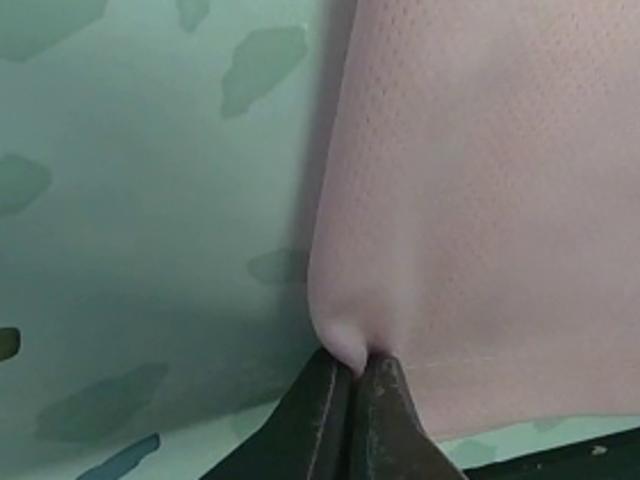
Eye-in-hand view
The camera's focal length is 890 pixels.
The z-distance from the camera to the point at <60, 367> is 0.130 m.
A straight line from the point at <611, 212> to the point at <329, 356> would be 0.054 m long.
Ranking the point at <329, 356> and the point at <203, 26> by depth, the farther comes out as the point at <329, 356>.
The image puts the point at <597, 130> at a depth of 0.136 m.
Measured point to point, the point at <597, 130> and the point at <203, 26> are 0.065 m apart.
